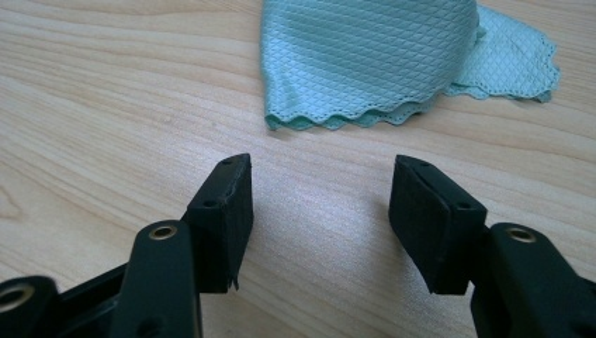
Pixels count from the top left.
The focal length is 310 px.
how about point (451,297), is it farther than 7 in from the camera No
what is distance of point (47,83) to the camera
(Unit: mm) Close to 139 mm.
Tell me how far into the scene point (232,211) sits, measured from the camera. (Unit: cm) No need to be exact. Point (232,211) sits about 7 cm away.
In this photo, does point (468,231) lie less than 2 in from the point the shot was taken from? No
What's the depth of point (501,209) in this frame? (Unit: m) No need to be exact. Estimated at 0.11 m.
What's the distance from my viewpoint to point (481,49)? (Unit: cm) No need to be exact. About 15 cm from the camera.
